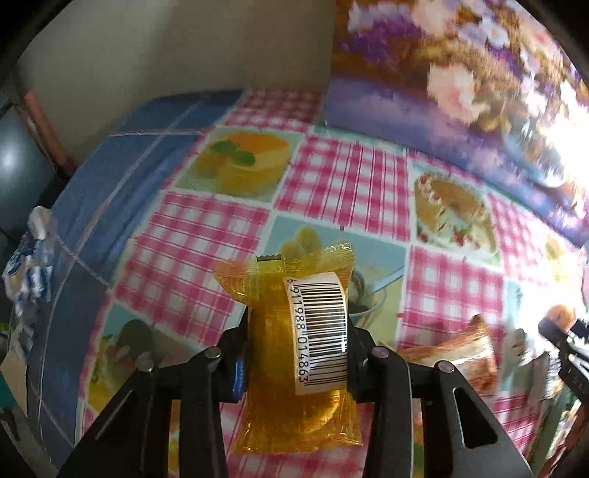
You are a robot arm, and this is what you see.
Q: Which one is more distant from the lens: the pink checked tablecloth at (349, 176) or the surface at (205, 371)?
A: It would be the pink checked tablecloth at (349, 176).
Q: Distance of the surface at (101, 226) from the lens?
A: It's 19.4 cm away.
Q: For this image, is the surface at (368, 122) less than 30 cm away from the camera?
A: Yes.
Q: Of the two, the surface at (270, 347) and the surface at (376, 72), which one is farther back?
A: That would be the surface at (376, 72).
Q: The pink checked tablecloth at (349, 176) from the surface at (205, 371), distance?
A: Close to 20.3 cm.
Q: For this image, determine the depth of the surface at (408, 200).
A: Depth: 19.5 cm.
